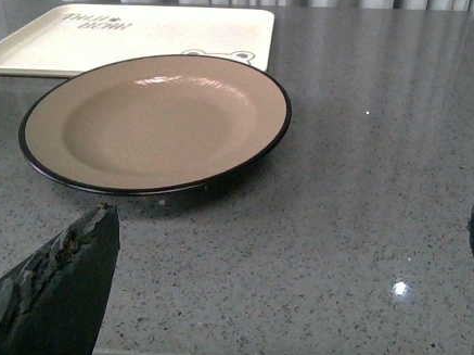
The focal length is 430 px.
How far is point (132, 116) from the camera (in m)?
0.415
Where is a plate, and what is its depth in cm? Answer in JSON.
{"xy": [157, 125], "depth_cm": 40.4}
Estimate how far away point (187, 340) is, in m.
0.242
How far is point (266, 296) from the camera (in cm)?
26.6
